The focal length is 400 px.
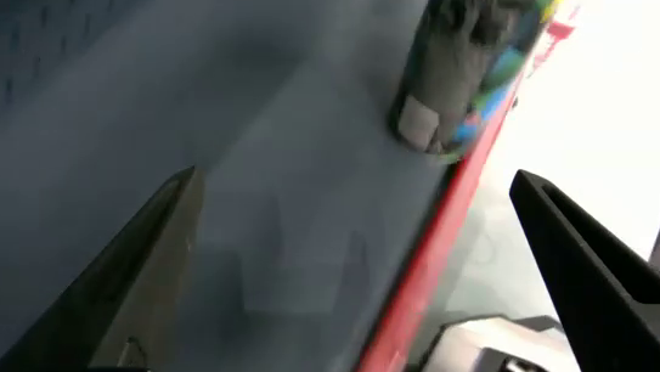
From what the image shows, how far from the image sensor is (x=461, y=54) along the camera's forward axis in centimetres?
20.7

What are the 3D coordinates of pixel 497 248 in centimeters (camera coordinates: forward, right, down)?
(124.7, 52.7, 19.8)

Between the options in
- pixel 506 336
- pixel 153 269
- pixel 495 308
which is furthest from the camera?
pixel 495 308

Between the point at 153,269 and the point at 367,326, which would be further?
the point at 367,326

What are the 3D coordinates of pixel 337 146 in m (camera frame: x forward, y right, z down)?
(0.282, 0.005, -0.027)

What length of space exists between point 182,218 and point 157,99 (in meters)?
0.22

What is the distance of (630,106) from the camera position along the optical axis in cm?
154.8

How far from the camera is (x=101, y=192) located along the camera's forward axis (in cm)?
25.7

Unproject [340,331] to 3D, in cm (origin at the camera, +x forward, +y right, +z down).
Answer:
(22.0, 0.6, 8.1)

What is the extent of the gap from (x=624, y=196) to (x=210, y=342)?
155.5 cm

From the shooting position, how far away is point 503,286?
1184 mm

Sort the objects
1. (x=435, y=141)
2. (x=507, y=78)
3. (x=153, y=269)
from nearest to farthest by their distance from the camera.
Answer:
(x=153, y=269), (x=507, y=78), (x=435, y=141)

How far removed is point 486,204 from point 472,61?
1216 millimetres

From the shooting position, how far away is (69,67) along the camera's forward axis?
30.6 centimetres

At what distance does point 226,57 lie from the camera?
319 millimetres

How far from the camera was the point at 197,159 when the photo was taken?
0.893 feet

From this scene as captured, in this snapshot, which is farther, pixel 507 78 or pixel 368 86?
pixel 368 86

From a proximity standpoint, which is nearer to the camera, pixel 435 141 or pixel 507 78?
pixel 507 78

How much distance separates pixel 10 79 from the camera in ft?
0.90

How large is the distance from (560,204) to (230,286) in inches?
7.03

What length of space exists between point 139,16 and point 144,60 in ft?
0.17

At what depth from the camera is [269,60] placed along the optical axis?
32.0 centimetres

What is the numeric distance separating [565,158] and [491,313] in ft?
2.16
